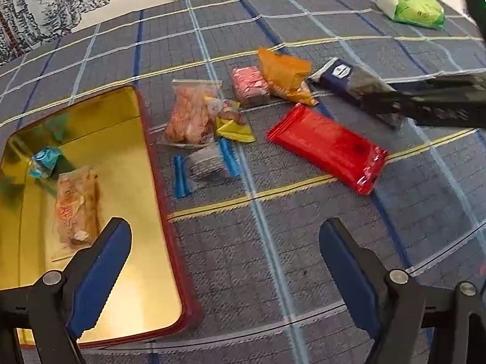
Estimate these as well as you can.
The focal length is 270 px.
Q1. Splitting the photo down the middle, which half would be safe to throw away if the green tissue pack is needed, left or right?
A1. left

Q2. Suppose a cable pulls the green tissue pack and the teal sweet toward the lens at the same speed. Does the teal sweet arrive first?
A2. yes

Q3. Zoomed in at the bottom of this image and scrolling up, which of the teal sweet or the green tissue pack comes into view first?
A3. the teal sweet

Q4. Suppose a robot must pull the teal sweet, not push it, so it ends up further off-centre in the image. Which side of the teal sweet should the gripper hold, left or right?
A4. left

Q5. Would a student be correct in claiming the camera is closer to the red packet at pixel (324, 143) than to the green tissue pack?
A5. yes

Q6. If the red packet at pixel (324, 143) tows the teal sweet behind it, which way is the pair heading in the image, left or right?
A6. right

